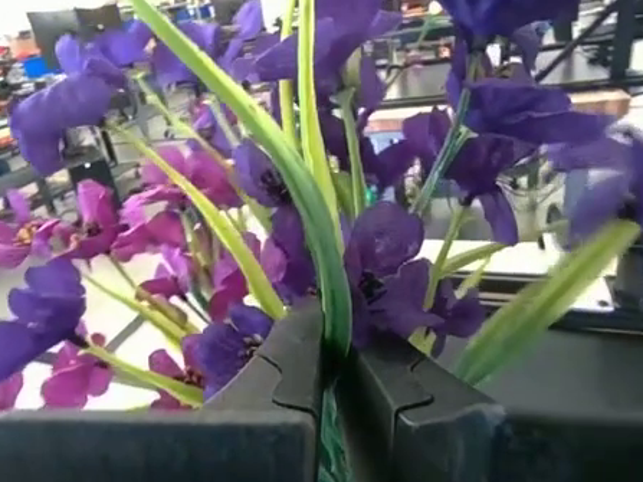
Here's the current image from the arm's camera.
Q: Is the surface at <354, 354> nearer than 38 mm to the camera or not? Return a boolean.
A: false
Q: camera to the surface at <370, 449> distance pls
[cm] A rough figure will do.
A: The surface at <370, 449> sits about 7 cm away.
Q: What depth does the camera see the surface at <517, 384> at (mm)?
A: It's 437 mm away.
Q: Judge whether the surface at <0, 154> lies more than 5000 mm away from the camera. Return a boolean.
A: false
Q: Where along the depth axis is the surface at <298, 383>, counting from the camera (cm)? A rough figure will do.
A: Around 7 cm.
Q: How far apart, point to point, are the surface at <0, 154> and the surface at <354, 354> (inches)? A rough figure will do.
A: About 151 in.
